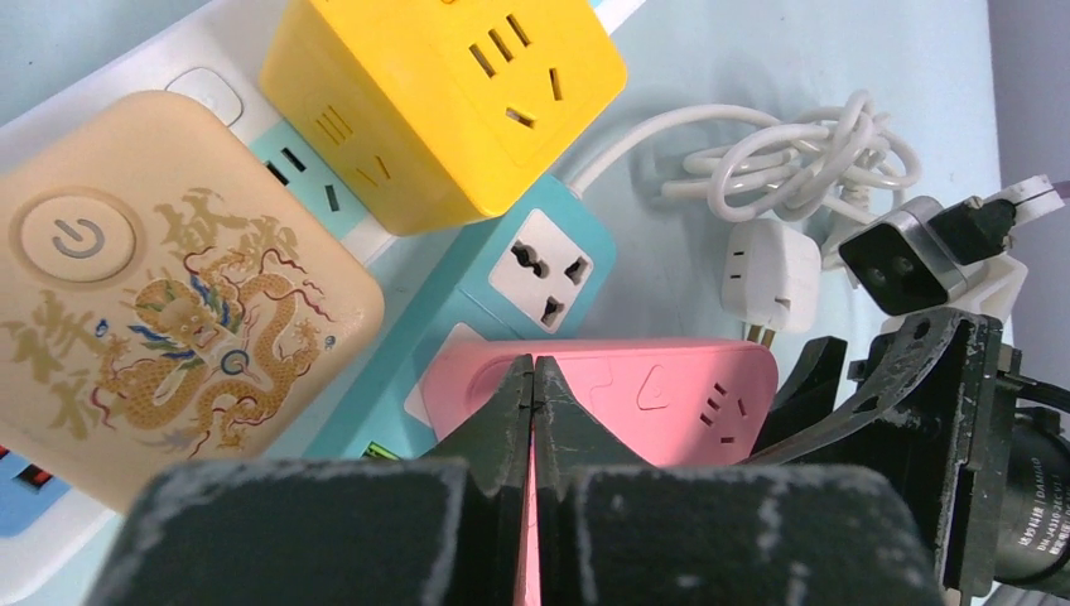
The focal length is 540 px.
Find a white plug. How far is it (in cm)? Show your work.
Location: (770, 269)
Edge pixels: (764, 328), (780, 221)
Size in pixels = sqrt((780 - 764)^2 + (328 - 221)^2) = 108 px
True size ≈ 6.0 cm
Depth = focal length * true size / size in pixels = 540 * 6.0 / 108 = 30.0 cm
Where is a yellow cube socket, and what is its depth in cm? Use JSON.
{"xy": [442, 89], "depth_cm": 11.0}
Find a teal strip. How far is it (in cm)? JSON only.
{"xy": [543, 265], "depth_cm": 19.6}
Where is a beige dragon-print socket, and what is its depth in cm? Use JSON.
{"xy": [164, 291], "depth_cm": 8.5}
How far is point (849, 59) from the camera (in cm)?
36.4
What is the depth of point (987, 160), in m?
0.491
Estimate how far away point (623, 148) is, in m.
0.238
